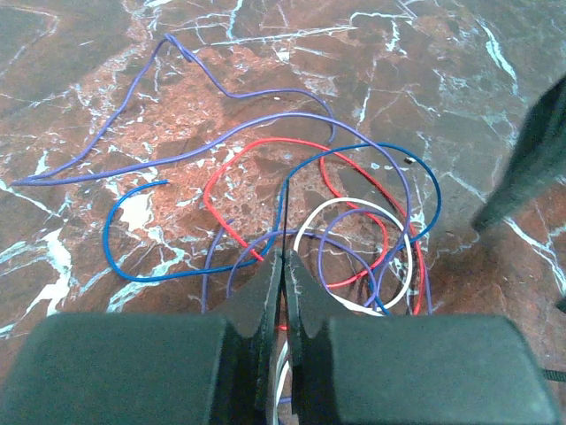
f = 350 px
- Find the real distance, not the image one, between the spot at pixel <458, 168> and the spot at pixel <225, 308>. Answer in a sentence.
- I'd say 8.4 inches.
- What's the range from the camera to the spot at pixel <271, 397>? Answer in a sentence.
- It's 2.6 inches away.
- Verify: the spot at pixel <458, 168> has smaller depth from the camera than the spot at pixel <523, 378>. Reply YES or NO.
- NO
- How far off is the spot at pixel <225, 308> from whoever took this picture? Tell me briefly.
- 3.3 inches, roughly.
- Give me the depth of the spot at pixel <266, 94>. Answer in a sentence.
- The camera is 9.6 inches from the spot at pixel <266, 94>.
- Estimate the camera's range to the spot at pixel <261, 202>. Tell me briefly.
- Approximately 7.7 inches.
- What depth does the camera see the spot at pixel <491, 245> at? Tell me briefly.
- 8.3 inches.
